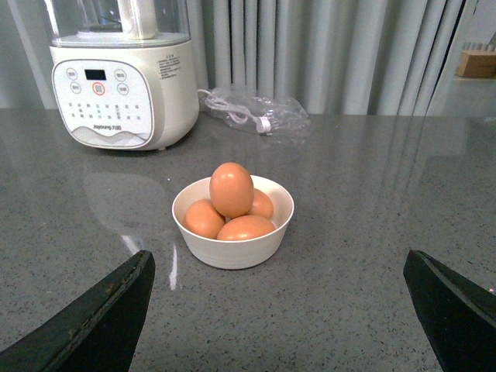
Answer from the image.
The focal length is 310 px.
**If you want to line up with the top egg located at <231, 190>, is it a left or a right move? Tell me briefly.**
Left.

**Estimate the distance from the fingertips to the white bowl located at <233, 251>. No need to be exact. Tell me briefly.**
That's about 166 mm.

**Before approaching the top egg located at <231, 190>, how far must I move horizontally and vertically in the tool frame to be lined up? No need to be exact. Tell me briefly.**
The gripper should go 24 mm left and 70 mm down.

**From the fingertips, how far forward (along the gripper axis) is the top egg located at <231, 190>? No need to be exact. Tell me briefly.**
Close to 165 mm.

